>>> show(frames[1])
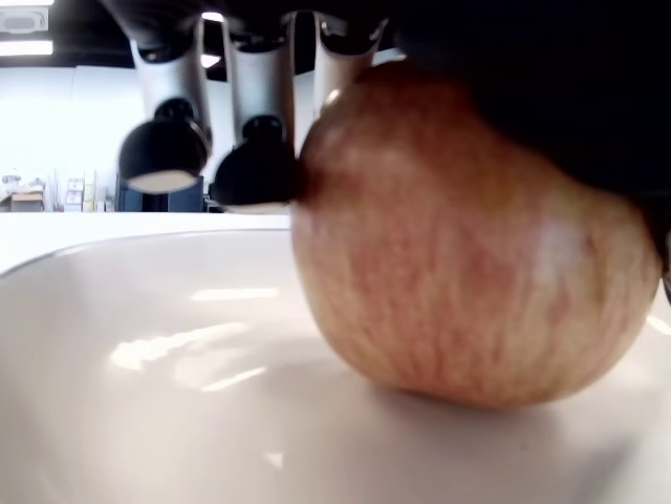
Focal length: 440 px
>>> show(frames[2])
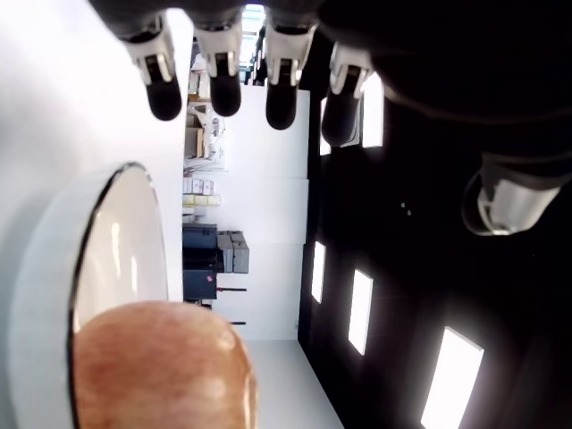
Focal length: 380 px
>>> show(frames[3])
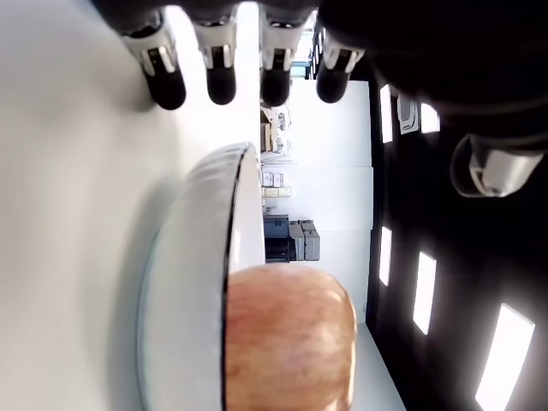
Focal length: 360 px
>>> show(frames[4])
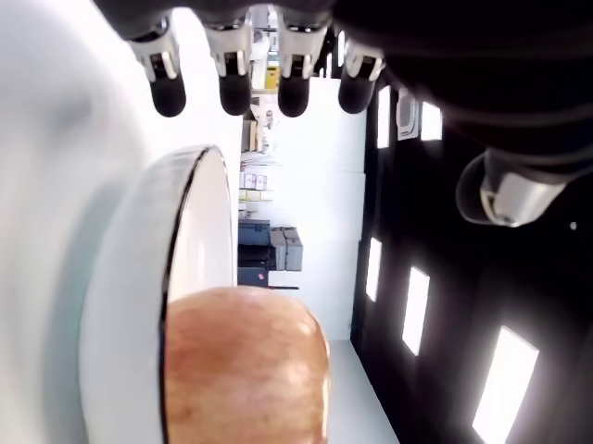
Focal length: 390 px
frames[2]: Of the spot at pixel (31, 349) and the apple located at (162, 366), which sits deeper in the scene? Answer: the apple located at (162, 366)
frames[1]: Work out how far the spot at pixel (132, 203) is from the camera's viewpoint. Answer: approximately 4.38 m
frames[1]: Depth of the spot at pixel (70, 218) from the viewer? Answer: approximately 0.49 m
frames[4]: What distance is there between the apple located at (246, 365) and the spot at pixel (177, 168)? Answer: approximately 0.06 m
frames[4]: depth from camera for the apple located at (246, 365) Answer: approximately 0.10 m
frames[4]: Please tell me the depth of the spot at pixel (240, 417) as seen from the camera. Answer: approximately 0.09 m
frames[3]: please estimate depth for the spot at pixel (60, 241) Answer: approximately 0.07 m
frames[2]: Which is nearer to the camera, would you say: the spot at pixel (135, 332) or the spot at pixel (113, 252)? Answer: the spot at pixel (135, 332)
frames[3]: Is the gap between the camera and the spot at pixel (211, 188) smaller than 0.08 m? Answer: no
